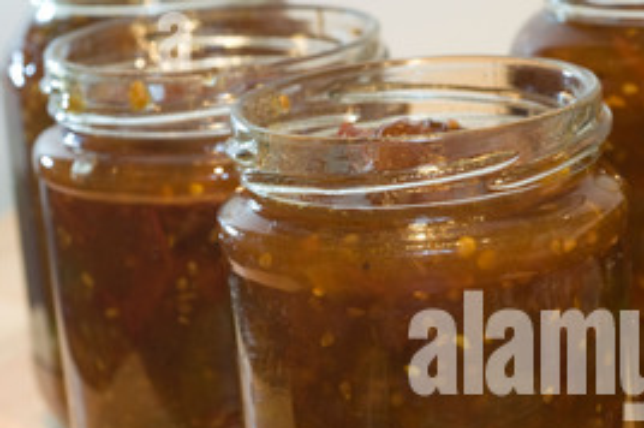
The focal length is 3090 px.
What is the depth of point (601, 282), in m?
0.55
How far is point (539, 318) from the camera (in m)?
0.53
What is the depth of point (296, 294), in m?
0.53
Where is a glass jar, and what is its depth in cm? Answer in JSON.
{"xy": [347, 405], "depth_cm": 53.5}
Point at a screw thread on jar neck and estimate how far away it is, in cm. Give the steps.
Position in the image: (419, 164)
Edges: (231, 150), (611, 121)
Size in the image = √((611 - 231)² + (150 - 121)²) = 381 px
True size ≈ 6.7 cm
Distance = focal length · true size / size in the image = 3090 · 6.7 / 381 = 54.3 cm
